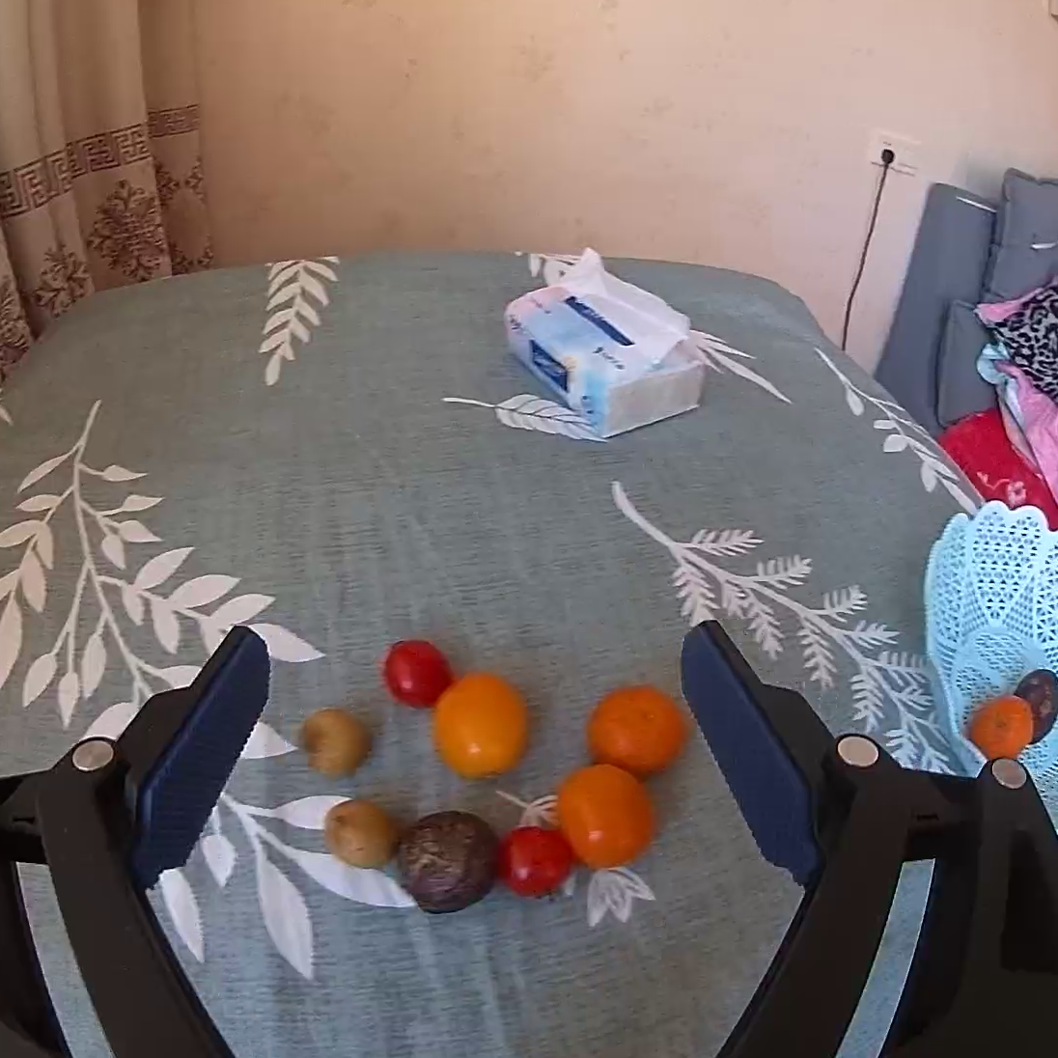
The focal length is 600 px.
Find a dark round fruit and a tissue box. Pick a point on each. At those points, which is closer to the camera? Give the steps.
Dark round fruit: at (445, 858), depth ≈ 17.1 cm
Tissue box: at (564, 339), depth ≈ 39.1 cm
Comparison: 17.1 < 39.1
Closer to the camera: dark round fruit
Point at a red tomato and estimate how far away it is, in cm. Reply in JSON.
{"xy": [537, 858], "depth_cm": 17.6}
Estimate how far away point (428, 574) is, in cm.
29.6
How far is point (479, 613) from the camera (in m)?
0.28
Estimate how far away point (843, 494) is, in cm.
34.9
